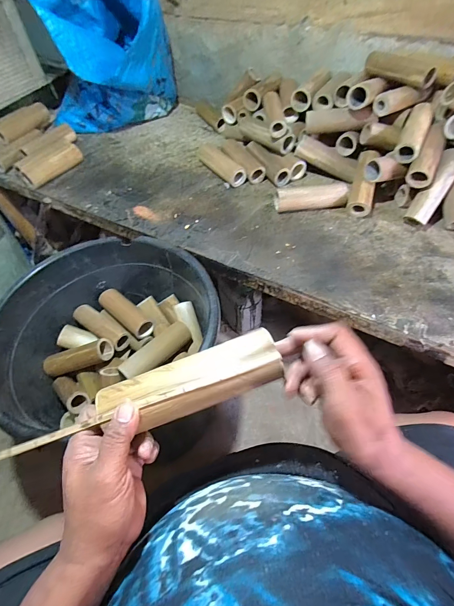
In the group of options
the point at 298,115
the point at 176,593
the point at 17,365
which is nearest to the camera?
the point at 176,593

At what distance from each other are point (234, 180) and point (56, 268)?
20.51 inches

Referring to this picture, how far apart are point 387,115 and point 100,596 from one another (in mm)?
1025

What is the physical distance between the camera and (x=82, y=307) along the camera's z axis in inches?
33.73

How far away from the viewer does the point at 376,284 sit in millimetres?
671

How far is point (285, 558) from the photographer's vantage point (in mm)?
241

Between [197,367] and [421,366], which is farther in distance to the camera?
[421,366]

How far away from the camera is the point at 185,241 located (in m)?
0.776

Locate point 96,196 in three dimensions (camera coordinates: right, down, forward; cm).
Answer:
(-37.2, -30.2, 90.3)

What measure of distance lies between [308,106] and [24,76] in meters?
1.029

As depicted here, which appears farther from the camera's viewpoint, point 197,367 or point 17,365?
point 17,365

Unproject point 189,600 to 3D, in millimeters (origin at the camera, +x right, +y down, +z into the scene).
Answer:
(-27, 214, 229)

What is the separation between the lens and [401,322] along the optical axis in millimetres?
606

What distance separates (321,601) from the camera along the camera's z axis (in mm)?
219

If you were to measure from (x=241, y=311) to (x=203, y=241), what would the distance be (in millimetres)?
364

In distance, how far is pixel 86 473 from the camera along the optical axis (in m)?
0.260

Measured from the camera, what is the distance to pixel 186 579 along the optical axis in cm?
24.1

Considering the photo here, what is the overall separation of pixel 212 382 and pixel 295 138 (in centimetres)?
84.9

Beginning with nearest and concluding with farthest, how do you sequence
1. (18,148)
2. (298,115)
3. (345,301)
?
(345,301)
(298,115)
(18,148)

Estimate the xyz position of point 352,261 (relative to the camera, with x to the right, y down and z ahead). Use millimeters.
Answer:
(283, -92, 714)

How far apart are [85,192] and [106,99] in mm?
380

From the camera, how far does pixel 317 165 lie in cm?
88.1
